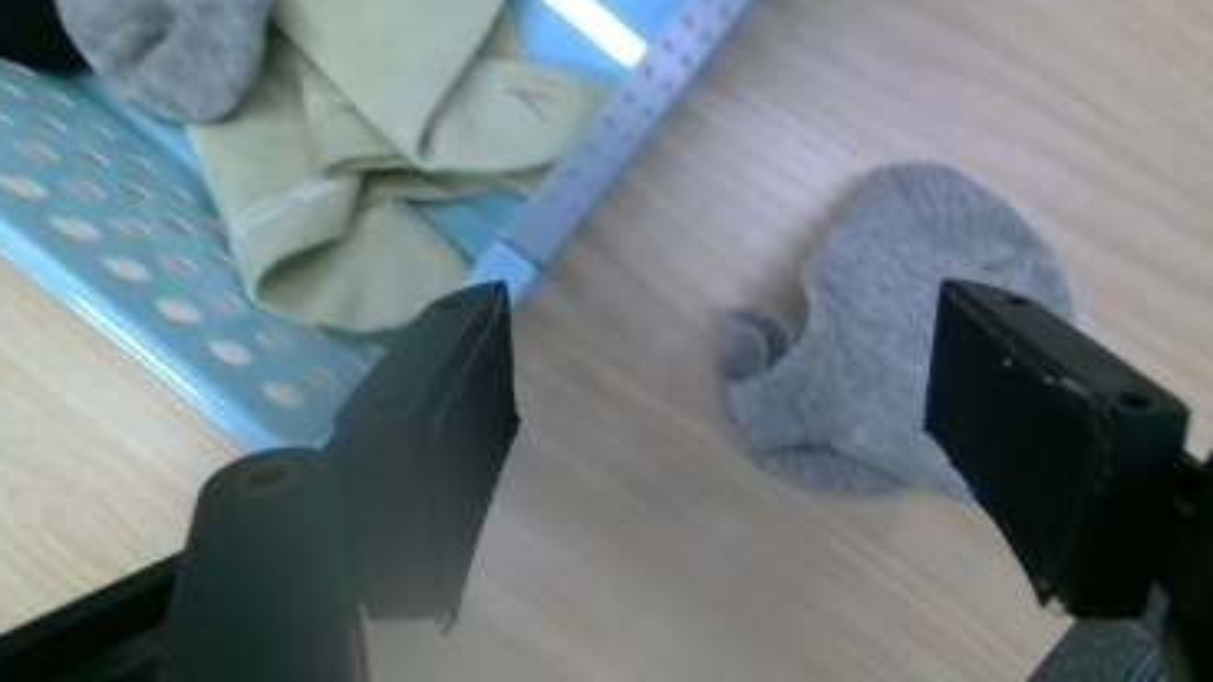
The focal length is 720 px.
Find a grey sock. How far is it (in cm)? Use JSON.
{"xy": [825, 387], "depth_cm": 19.3}
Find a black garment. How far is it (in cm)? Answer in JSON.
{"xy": [11, 28], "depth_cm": 20.3}
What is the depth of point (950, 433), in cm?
10.0
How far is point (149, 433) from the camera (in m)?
0.233
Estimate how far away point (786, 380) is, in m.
0.191
